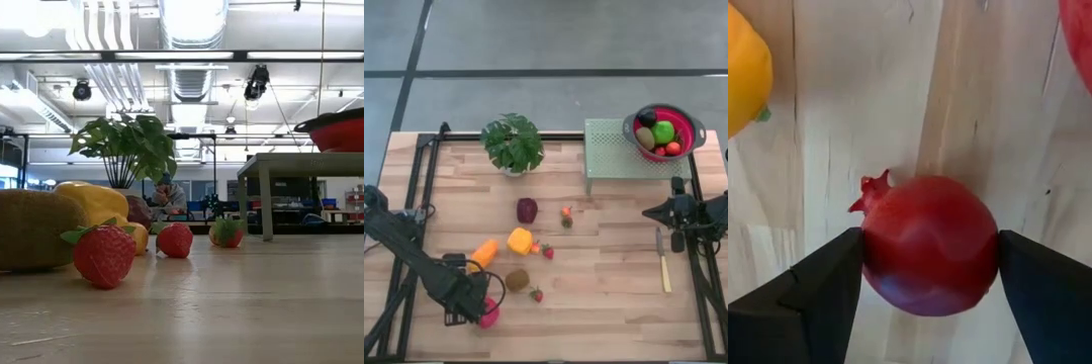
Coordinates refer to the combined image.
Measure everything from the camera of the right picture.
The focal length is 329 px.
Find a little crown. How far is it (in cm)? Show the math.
Location: (927, 243)
Edges: (923, 176), (923, 316)
Apparent size = 316 - 176 = 140 px
True size ≈ 4.4 cm
Depth = focal length * true size / apparent size = 329 * 4.4 / 140 = 10.3 cm
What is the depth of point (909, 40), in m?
0.102
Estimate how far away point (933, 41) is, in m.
0.102
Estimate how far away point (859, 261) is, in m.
0.097
